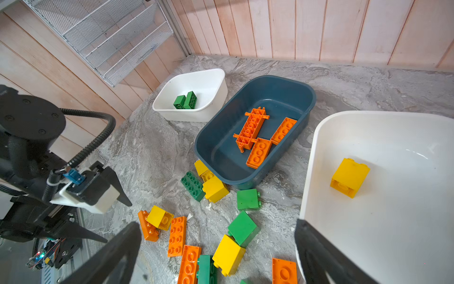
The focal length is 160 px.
Question: Holding the yellow lego at <350, 175> still, which way must the gripper be shifted, left or right as the camera sees it, to end up at the yellow lego at <350, 175>?
Answer: Right.

Question: If the image were rotated 180 degrees in its own plane, which side of the yellow brick at <159, 218> would the yellow lego at <350, 175> be on, left or right?
Answer: Left.

